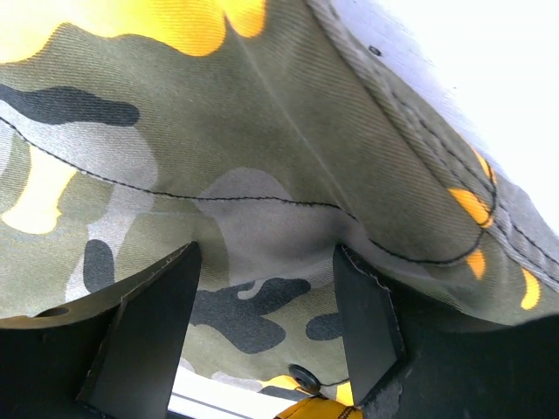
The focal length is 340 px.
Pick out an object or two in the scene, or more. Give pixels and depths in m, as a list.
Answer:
- trousers [218,131]: 0.111 m
- black snap button [304,376]: 0.193 m

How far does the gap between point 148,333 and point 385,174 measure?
0.259 feet

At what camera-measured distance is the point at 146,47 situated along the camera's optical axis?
0.315 ft

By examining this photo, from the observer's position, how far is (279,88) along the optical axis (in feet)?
0.29

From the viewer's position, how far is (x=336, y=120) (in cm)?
9.0

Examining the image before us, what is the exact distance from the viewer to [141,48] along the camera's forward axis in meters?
0.10

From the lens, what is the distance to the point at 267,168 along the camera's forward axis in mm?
118

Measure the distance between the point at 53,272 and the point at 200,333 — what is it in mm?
80

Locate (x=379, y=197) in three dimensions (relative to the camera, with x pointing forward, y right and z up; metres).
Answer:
(0.099, 0.029, 0.005)

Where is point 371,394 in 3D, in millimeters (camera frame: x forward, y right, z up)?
(90, 24, -48)

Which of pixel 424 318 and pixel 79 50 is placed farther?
pixel 79 50

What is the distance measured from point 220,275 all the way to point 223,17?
10.4cm

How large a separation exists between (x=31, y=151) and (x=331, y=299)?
13.3 centimetres

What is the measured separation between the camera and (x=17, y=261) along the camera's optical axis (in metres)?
0.16

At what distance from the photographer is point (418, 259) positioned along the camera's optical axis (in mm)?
105

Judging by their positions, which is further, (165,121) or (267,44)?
(165,121)

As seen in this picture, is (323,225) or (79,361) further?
(323,225)

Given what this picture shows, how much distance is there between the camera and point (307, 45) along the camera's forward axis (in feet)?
0.26
